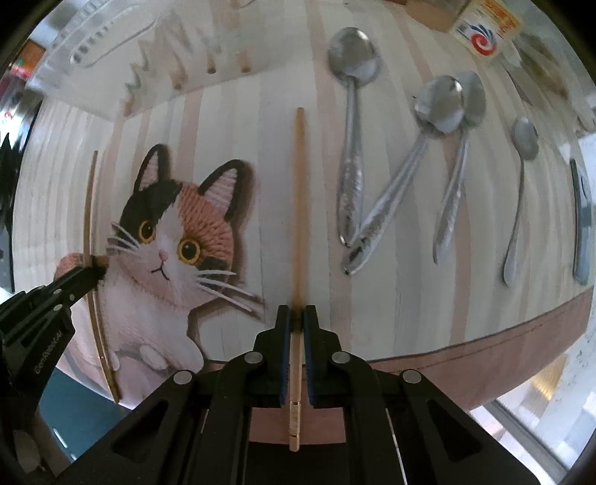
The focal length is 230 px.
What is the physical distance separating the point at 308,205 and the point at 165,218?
87 mm

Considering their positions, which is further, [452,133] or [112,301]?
[112,301]

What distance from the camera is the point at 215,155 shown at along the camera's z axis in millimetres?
121

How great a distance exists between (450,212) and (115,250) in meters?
0.223

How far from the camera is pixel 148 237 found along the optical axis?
126 mm

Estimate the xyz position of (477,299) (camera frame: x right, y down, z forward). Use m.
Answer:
(0.118, 0.028, 0.112)

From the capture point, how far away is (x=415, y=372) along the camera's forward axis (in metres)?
0.065

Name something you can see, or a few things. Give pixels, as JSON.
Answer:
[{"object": "clear tray", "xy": [112, 49]}]

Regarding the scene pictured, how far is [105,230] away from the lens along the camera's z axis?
12.9 centimetres

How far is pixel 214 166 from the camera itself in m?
0.121

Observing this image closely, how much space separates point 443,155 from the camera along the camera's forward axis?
11.0 centimetres

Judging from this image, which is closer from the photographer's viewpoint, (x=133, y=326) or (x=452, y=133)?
(x=452, y=133)

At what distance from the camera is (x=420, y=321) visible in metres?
0.116

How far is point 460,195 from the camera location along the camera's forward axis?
11.1 centimetres

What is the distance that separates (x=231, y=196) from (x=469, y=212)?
0.469 feet

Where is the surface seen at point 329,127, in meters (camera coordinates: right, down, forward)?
(0.020, -0.072, 0.115)

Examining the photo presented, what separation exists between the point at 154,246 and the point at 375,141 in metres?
0.147
